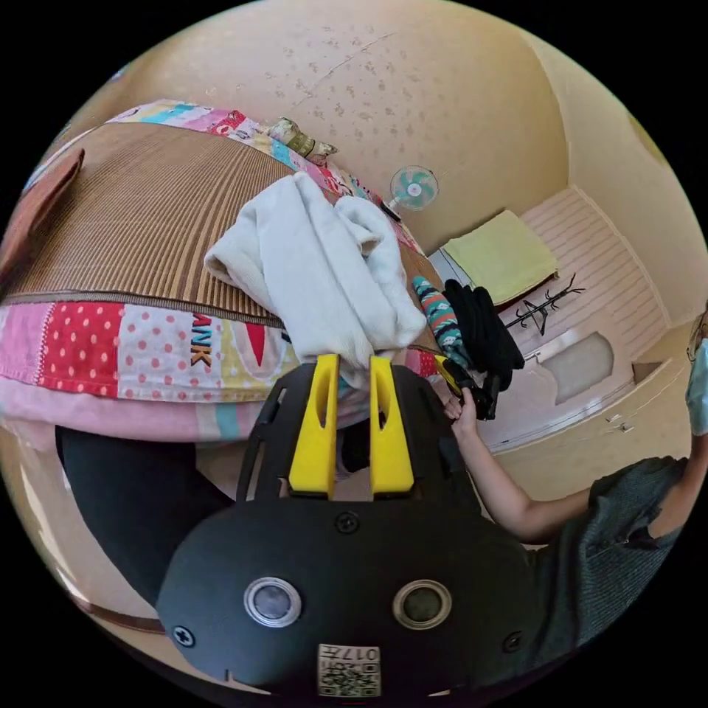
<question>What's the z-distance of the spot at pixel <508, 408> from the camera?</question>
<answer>219.0 centimeters</answer>
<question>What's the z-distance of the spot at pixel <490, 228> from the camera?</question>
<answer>194.6 centimeters</answer>
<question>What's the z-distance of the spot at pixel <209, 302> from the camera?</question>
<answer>24.0 centimeters</answer>
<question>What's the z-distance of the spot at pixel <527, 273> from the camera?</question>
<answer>172.2 centimeters</answer>
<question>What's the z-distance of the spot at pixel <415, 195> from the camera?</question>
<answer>137.1 centimeters</answer>
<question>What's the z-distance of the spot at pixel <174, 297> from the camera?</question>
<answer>20.3 centimeters</answer>
